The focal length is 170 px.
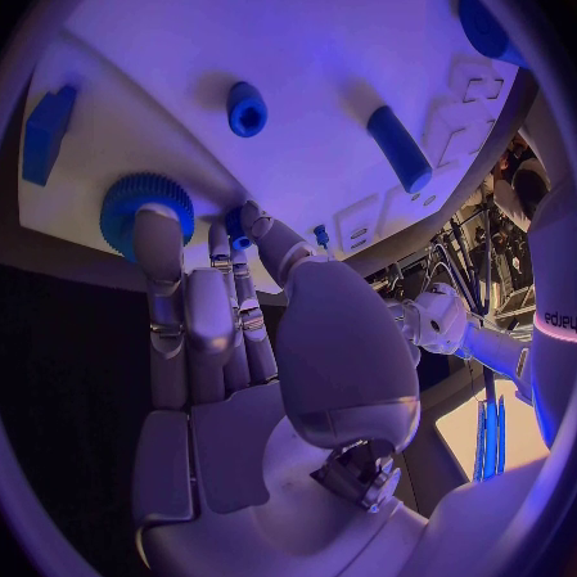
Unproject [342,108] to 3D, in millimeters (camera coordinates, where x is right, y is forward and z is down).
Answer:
(26, 62, -67)

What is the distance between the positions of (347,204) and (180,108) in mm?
158

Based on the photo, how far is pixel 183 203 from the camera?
81 millimetres

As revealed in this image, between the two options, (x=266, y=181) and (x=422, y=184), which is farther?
(x=266, y=181)

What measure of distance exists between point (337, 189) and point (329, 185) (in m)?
0.015

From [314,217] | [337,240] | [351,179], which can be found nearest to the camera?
[351,179]

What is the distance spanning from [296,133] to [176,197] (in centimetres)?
6.8

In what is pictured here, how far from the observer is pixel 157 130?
0.049 m

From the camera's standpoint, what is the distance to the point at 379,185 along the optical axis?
0.482ft

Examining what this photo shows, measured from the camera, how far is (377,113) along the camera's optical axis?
0.064 meters

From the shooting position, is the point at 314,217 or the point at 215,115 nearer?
the point at 215,115

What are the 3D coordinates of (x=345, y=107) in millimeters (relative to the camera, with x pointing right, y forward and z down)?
(28, 62, -68)

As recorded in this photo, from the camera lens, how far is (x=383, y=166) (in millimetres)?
123

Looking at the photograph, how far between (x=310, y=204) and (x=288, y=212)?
0.066 ft

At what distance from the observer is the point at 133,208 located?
2.53 inches

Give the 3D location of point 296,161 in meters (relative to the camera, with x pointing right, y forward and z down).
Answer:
(0.005, 0.089, -0.058)

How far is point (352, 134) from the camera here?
0.254ft

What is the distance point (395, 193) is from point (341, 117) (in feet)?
0.420

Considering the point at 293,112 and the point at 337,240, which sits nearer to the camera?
the point at 293,112

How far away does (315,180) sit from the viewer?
0.112 metres

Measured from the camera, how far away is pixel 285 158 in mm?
84

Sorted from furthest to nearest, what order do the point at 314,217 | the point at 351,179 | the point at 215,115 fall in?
the point at 314,217
the point at 351,179
the point at 215,115

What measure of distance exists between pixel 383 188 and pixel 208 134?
0.543 ft
